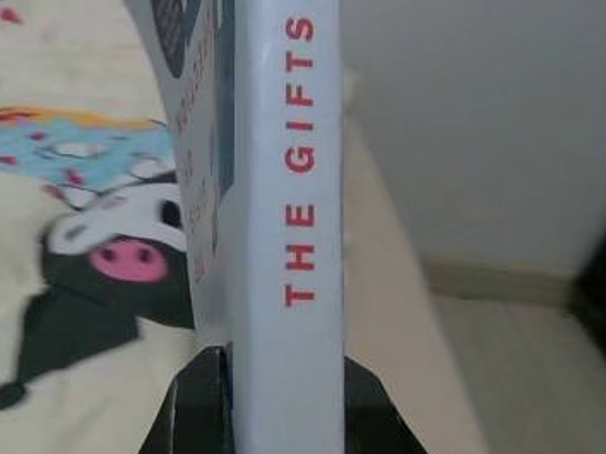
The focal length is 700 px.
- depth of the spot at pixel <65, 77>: 57 cm
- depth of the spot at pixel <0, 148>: 46 cm
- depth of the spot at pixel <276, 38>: 8 cm
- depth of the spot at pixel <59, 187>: 43 cm
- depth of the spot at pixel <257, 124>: 7 cm
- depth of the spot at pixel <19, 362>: 30 cm
